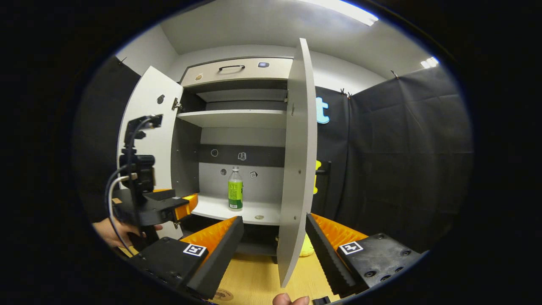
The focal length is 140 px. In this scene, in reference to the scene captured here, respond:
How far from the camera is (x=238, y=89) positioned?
55.1 cm

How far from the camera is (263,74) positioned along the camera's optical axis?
453mm

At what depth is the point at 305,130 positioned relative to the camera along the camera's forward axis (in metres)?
0.211

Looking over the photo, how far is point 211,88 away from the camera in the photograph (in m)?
0.512

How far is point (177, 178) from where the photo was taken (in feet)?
1.664

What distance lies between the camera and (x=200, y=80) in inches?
17.65

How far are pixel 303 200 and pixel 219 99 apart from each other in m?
0.757

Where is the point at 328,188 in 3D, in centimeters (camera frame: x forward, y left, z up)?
(105.4, -48.2, -31.3)

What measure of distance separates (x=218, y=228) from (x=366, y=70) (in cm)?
241.7

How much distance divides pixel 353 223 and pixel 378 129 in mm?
879

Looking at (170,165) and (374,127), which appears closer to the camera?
(170,165)

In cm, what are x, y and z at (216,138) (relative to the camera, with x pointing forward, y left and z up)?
(73.8, 32.1, 11.2)

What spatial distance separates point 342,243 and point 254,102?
80.4cm

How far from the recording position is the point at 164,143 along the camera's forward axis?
408 millimetres

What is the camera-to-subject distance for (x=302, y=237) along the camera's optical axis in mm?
191

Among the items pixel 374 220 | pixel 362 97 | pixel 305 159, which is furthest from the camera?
pixel 362 97

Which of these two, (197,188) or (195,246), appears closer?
(195,246)

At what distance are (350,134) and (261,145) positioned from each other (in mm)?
832

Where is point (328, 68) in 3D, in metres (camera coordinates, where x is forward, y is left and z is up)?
(1.170, -0.660, 1.155)

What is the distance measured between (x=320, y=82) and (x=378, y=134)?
2.671ft

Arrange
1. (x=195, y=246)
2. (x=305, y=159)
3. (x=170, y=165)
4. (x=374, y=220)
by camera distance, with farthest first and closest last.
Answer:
(x=374, y=220) > (x=170, y=165) > (x=305, y=159) > (x=195, y=246)

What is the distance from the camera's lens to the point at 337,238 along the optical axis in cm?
7.9

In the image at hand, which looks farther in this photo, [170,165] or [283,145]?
[283,145]
